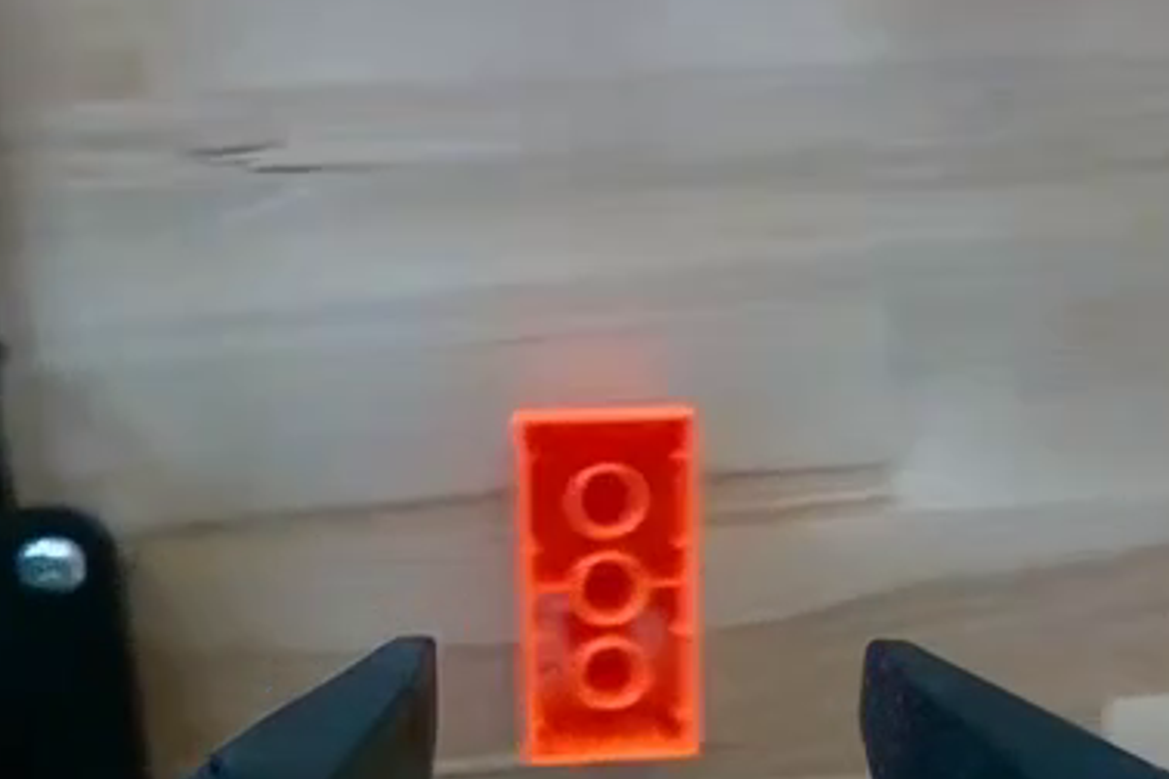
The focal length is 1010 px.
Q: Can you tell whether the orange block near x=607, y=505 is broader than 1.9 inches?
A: nope
